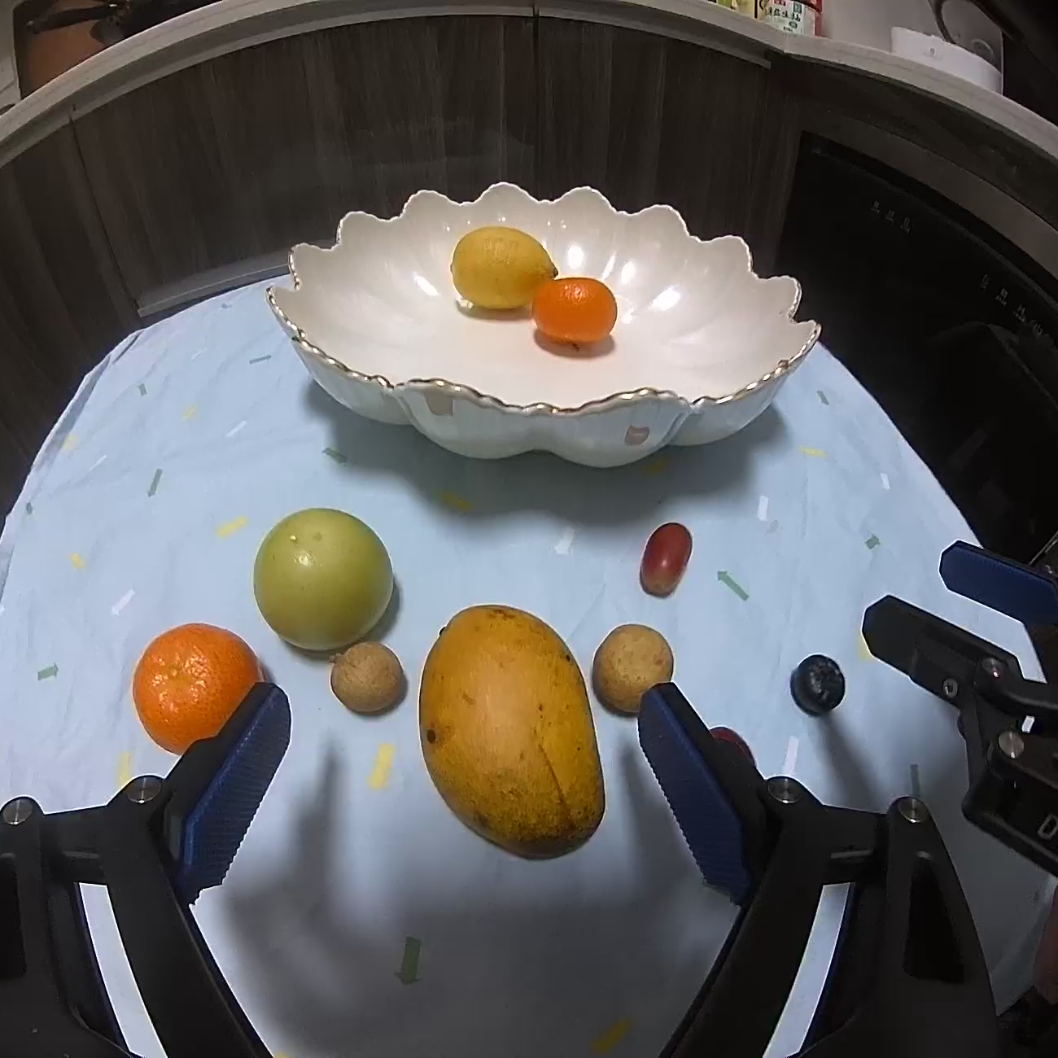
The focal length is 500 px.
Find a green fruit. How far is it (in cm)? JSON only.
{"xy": [322, 570], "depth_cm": 14.7}
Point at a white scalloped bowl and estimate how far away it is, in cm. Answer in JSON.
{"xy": [702, 347], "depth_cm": 25.6}
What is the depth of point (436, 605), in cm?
18.0
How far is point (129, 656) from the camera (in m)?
0.17
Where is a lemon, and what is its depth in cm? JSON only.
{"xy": [499, 266], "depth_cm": 25.4}
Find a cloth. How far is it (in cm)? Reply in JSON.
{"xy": [200, 431], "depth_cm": 24.6}
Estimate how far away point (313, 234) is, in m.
0.55
